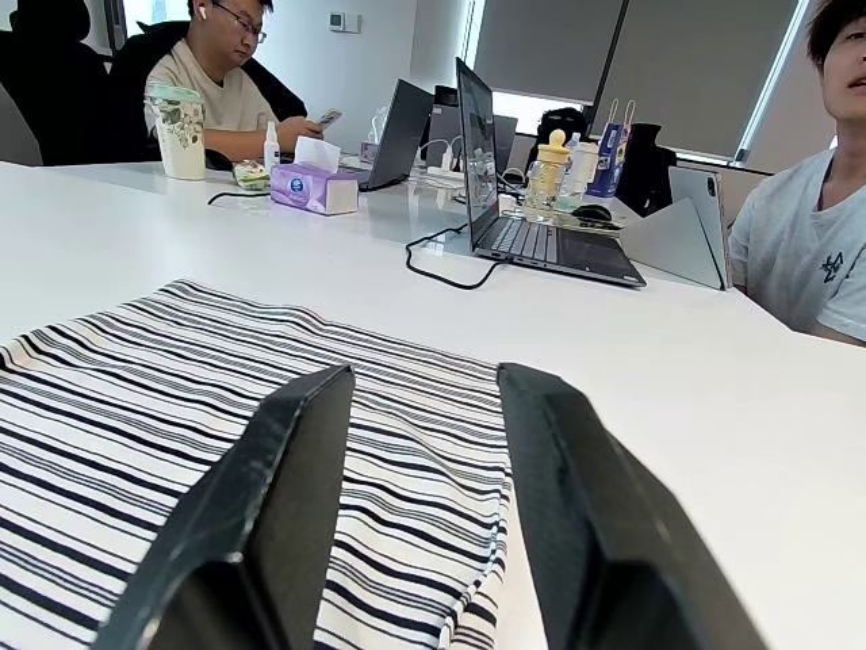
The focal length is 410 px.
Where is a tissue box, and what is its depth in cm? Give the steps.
Pixel: (311, 188)
Endpoints: (271, 180), (357, 198)
Size in pixels = √((357 − 271)² + (198 − 180)²) = 88 px
Real size ≈ 15.1 cm
Distance from the camera = focal length × real size ÷ size in pixels = 410 × 15.1 ÷ 88 = 70.4 cm
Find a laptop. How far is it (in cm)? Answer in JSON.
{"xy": [590, 256], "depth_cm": 69.7}
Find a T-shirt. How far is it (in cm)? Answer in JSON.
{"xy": [799, 253], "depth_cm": 74.5}
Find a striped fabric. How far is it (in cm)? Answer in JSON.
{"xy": [125, 400], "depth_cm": 23.0}
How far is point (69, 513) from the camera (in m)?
0.167
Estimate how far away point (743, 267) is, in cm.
87.0
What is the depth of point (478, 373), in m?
0.316
